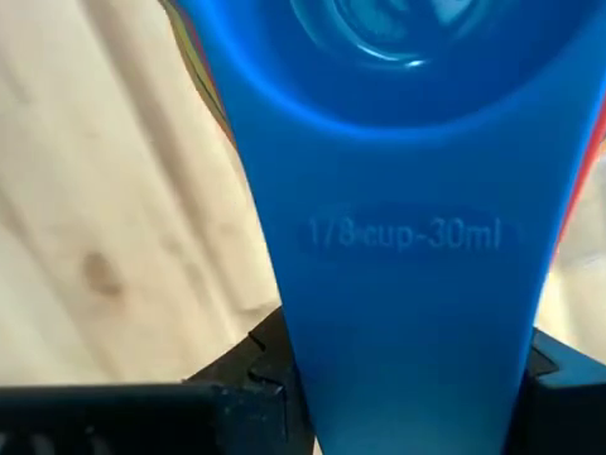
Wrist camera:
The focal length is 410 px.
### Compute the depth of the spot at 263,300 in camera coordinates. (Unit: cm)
27.9 cm

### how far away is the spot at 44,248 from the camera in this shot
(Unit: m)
0.270 m

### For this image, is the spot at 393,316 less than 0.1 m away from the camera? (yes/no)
Yes

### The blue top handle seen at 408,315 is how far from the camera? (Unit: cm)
5.9 cm

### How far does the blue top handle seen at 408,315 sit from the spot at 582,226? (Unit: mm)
277 mm

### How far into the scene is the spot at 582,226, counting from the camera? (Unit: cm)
26.8 cm

